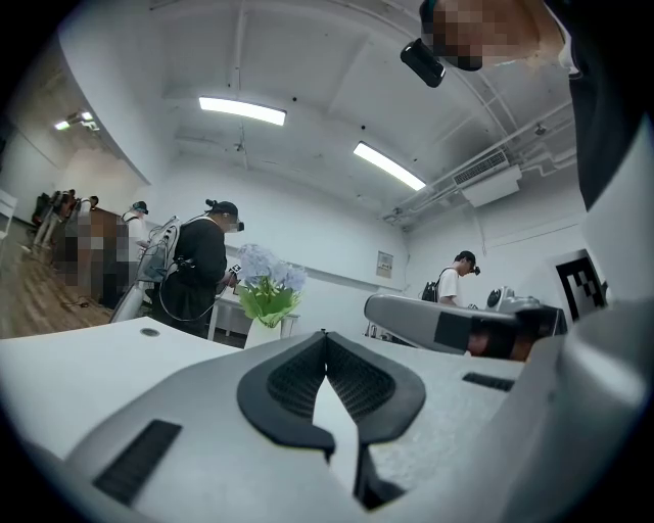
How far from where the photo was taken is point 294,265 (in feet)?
8.818

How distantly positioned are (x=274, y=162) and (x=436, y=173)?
2.895 m

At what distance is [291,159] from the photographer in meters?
2.534

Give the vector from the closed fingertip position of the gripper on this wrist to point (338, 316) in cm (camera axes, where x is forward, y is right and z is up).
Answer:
(272.8, 23.9, -103.2)

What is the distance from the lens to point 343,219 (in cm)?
312.6

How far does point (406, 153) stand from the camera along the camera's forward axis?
2.048 meters

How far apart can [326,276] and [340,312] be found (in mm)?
747

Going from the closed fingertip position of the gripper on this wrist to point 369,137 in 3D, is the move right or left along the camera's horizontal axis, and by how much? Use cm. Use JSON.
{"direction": "right", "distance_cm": 65.6}

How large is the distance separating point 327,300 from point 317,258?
2.636ft

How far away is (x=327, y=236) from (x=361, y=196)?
101.8 cm

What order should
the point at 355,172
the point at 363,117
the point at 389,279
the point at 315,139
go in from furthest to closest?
the point at 389,279, the point at 355,172, the point at 315,139, the point at 363,117

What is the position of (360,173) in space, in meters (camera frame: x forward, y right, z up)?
(2.616, 0.639, 1.607)

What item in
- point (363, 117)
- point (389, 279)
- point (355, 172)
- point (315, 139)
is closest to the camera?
point (363, 117)

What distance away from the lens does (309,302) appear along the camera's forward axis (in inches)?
106.07

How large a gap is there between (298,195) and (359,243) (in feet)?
5.112

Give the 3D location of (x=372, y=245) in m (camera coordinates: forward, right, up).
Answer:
(3.257, 1.012, 0.299)

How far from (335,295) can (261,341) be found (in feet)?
8.810

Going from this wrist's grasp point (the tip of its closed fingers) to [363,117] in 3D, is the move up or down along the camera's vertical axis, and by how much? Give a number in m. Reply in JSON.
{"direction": "up", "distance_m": 2.041}

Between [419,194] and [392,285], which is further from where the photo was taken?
[392,285]

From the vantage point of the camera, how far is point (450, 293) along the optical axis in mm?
997

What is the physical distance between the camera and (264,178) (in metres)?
2.700

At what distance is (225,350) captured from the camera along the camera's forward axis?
16.85 inches

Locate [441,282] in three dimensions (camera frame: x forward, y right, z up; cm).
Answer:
(108.3, 95.0, -18.9)

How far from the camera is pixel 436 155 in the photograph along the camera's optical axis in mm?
1882

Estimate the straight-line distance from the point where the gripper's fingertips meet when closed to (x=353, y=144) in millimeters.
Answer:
2781

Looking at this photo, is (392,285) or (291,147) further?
(392,285)
